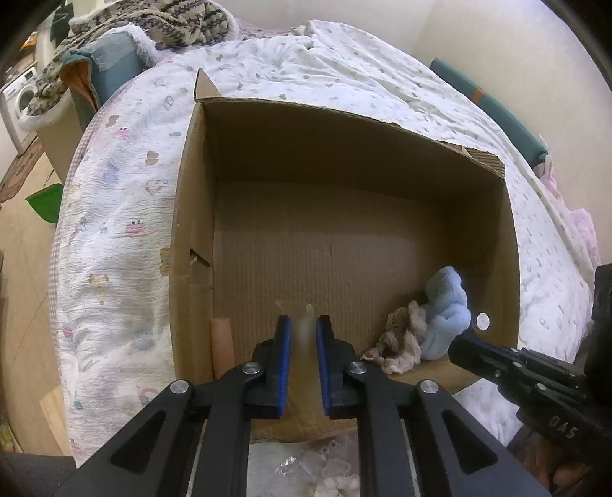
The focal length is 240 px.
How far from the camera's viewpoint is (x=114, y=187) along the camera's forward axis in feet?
0.67

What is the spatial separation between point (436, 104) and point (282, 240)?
901 millimetres

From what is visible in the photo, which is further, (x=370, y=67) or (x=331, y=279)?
(x=370, y=67)

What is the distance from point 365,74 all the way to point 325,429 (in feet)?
3.04

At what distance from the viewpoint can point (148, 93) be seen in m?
0.25

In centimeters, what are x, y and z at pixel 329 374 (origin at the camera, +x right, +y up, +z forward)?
(0.9, -4.1, 7.6)

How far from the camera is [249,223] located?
0.20 m

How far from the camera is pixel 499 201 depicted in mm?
178

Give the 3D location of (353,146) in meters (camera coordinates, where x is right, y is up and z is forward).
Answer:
(0.037, 0.082, 0.155)

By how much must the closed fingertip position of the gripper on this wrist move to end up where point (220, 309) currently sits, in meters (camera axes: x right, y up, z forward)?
(-0.069, -0.006, 0.055)

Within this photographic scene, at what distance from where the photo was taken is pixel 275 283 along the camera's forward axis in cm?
20.1

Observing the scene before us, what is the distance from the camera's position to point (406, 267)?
23.5cm

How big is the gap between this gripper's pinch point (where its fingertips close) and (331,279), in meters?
0.09

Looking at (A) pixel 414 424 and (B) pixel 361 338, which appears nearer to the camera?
(A) pixel 414 424

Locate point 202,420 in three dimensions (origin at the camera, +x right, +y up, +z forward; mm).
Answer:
(-34, -55, 61)

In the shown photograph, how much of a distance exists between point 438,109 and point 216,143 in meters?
0.84

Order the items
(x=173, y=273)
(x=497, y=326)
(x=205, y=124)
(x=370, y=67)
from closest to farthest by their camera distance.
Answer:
(x=173, y=273) → (x=205, y=124) → (x=497, y=326) → (x=370, y=67)

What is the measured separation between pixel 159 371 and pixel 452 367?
9.96 inches

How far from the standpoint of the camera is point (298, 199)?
8.50 inches

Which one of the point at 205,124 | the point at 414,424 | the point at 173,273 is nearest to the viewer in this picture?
the point at 414,424

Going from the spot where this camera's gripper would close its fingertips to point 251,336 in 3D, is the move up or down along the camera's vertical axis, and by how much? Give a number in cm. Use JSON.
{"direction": "down", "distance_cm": 3.0}

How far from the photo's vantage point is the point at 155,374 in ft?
0.49

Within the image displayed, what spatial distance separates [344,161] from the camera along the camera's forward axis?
175 mm

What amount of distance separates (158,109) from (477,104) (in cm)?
134.4

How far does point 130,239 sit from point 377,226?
254 mm

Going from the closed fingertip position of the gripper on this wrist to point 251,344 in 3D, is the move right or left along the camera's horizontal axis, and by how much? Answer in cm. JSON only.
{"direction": "left", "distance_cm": 4.3}

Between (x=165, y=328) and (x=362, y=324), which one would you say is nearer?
(x=165, y=328)
